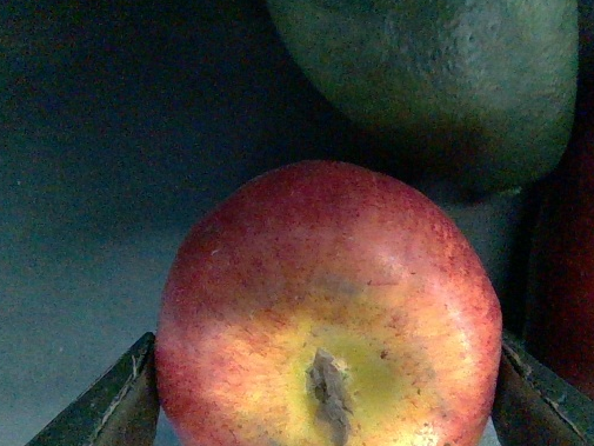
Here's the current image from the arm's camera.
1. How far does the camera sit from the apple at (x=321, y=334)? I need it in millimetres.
74 mm.
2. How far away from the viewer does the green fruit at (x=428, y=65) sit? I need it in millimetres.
85 mm.
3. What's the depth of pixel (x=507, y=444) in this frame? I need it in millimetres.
89 mm.
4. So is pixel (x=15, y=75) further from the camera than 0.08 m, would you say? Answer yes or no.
Yes.
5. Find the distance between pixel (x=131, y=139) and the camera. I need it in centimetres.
13.4 cm.
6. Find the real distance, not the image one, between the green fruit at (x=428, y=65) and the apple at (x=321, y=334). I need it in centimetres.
5.1 cm.
